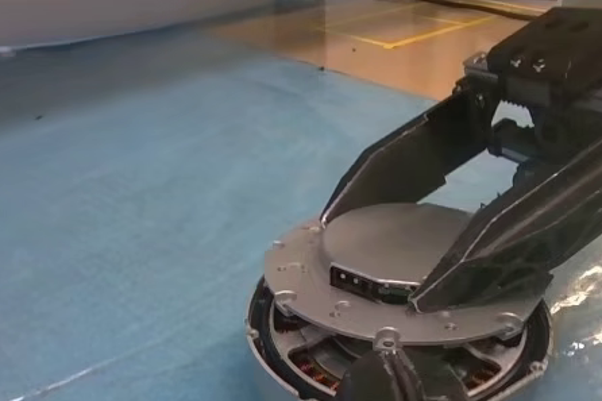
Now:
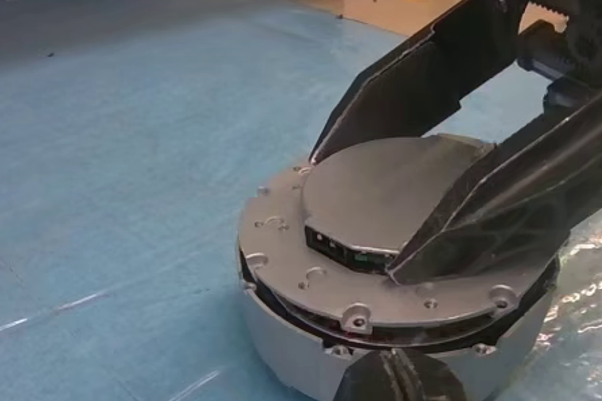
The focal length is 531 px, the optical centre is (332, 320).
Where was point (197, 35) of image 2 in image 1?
[182, 92]
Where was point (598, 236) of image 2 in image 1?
[577, 293]
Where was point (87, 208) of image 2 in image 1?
[74, 279]
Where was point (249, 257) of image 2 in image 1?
moved
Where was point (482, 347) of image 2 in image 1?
out of view
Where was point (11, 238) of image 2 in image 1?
out of view
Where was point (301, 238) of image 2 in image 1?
moved
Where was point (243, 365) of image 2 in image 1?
out of view
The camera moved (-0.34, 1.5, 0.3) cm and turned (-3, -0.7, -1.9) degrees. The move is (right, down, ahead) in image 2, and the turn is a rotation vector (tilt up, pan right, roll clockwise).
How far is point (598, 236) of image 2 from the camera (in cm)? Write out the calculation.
Same point in image 1: (577, 293)
Lens distortion: small
Corrected for the turn = (577, 293) rotated by (3, 0.7, 1.9) degrees = (587, 273)
Disparity in y = 273 - 236 = 37 px
Pixels from centre = 273 - 320 = -47 px
Depth = (focal length * move down - pixels from centre * move ahead) / disparity = (531 * 1.5 - (-47) * 0.3) / 37 = (796.5 - (-14.1)) / 37 = 810.6 / 37 = 21.9 cm
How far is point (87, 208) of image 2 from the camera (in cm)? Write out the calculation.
Same point in image 1: (74, 279)
Lens distortion: small
Corrected for the turn = (74, 279) rotated by (3, 0.7, 1.9) degrees = (82, 243)
Disparity in y = 243 - 208 = 35 px
Pixels from centre = 243 - 320 = -77 px
Depth = (focal length * move down - pixels from centre * move ahead) / disparity = (531 * 1.5 - (-77) * 0.3) / 35 = (796.5 - (-23.1)) / 35 = 819.6 / 35 = 23.4 cm
